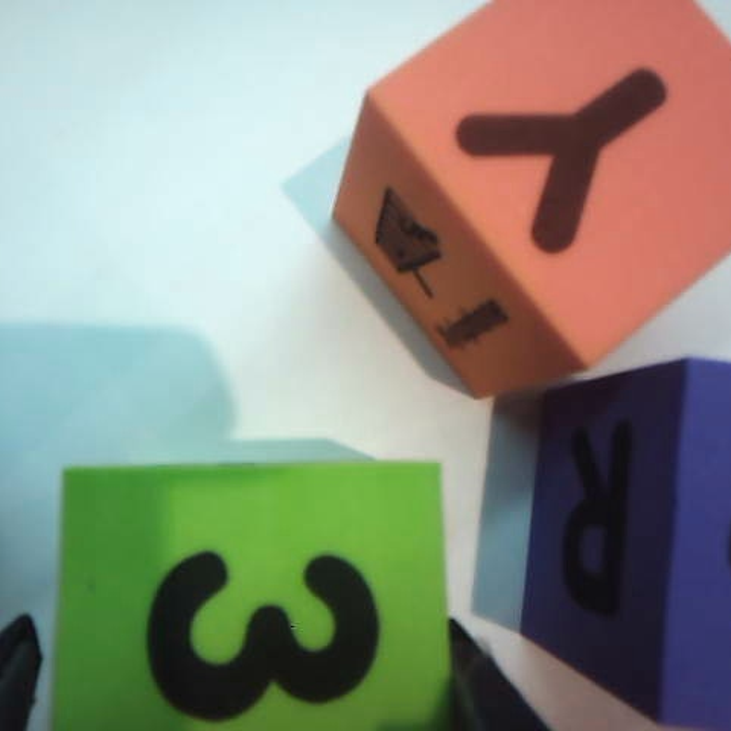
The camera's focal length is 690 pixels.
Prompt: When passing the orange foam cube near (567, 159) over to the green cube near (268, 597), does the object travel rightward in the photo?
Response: No.

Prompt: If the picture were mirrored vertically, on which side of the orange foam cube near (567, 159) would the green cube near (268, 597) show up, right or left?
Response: Left.

